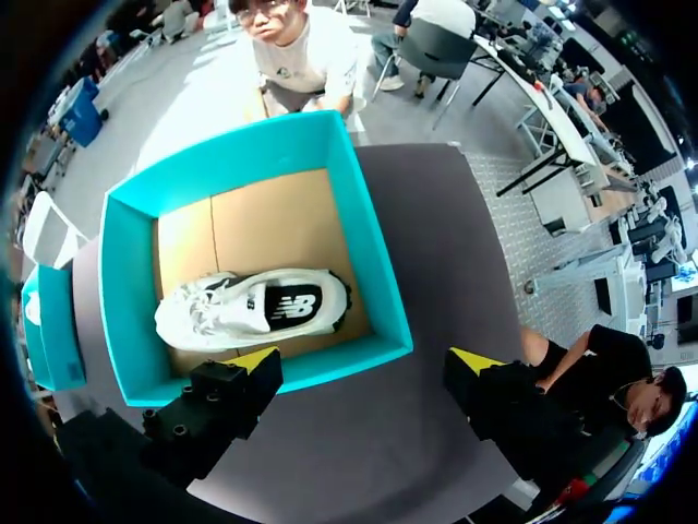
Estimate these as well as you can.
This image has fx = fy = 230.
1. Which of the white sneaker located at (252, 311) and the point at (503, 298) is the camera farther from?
the point at (503, 298)
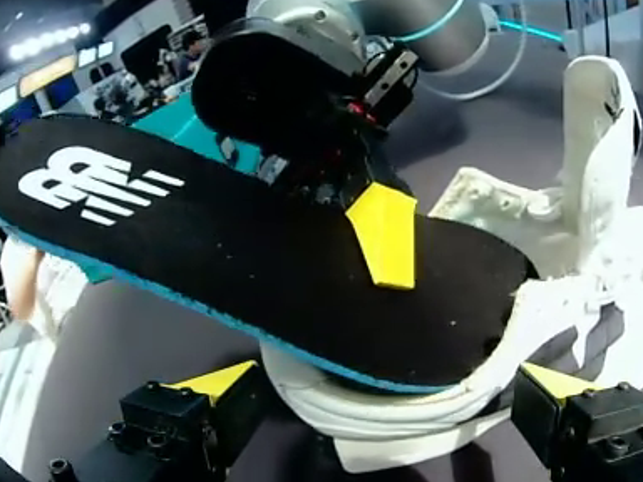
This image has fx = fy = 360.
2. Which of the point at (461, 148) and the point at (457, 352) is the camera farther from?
the point at (461, 148)
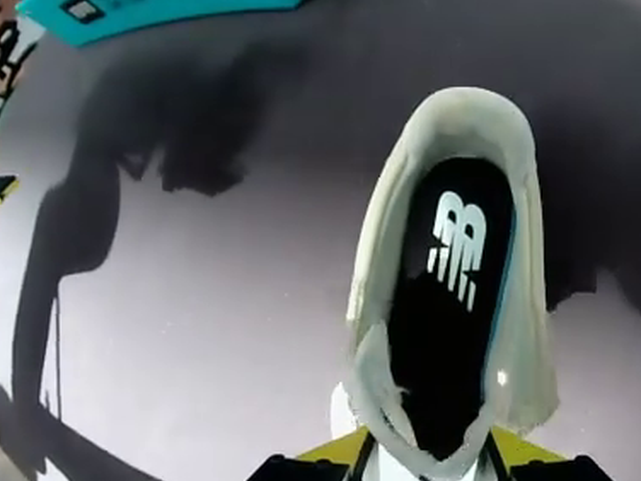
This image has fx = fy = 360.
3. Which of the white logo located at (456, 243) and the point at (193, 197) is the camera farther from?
the point at (193, 197)
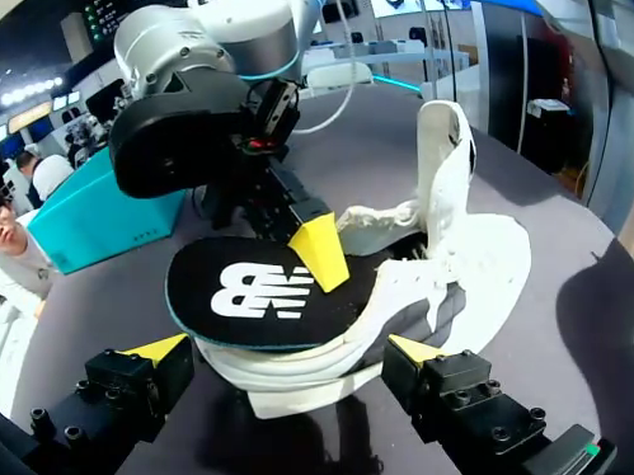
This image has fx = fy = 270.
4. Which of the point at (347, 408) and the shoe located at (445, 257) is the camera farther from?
the point at (347, 408)
